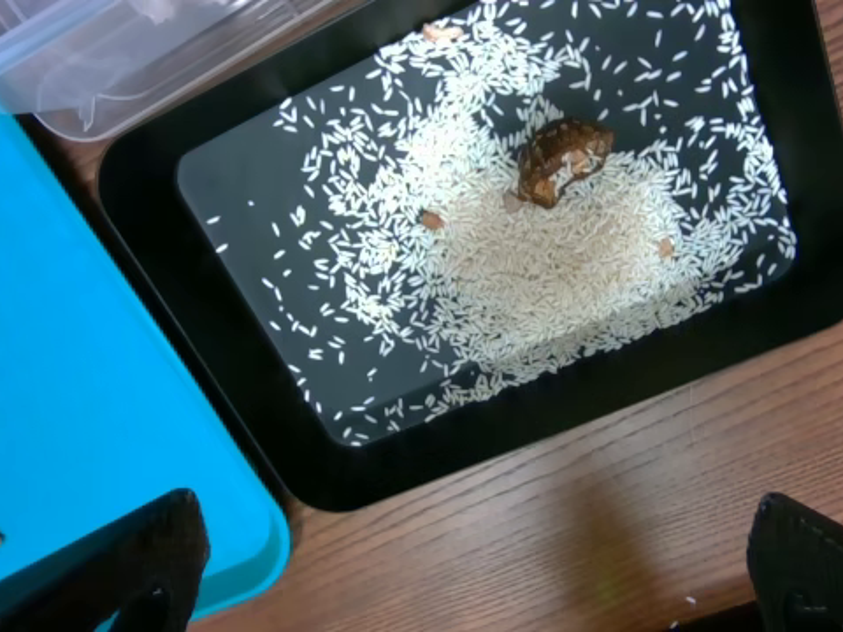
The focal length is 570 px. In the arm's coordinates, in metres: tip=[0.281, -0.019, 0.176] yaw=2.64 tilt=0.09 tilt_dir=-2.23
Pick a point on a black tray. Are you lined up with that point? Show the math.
Black tray: pixel (341, 476)
Where the gripper would land: (471, 258)
Offset right in the image ≈ -0.065 m
Offset up in the image ≈ -0.109 m
Image right, in the arm's axes = (cos(yaw), sin(yaw)) = (cos(2.64), sin(2.64)) = (-0.877, 0.481)
Image up, in the arm's axes = (-sin(yaw), cos(yaw)) = (-0.481, -0.877)
Move = offset right · image right + offset up · image up = -0.065 · (-0.877, 0.481) + (-0.109) · (-0.481, -0.877) = (0.109, 0.064) m
Target = tip + move = (0.281, -0.019) + (0.109, 0.064) = (0.390, 0.045) m
Length of the move = √(0.109² + 0.064²) = 0.126 m
Lined up (within 0.02 m)? 0.126 ≥ 0.02, so no
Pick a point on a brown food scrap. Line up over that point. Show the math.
Brown food scrap: pixel (568, 150)
Where the gripper would land: (471, 258)
Offset right in the image ≈ 0.038 m
Offset up in the image ≈ 0.051 m
Image right, in the arm's axes = (cos(yaw), sin(yaw)) = (cos(2.64), sin(2.64)) = (-0.877, 0.481)
Image up, in the arm's axes = (-sin(yaw), cos(yaw)) = (-0.481, -0.877)
Move = offset right · image right + offset up · image up = 0.038 · (-0.877, 0.481) + 0.051 · (-0.481, -0.877) = (-0.058, -0.026) m
Target = tip + move = (0.281, -0.019) + (-0.058, -0.026) = (0.223, -0.045) m
Length of the move = √((-0.058)² + (-0.026)²) = 0.064 m
Lined up to begin with (within 0.02 m)? 0.064 ≥ 0.02, so no
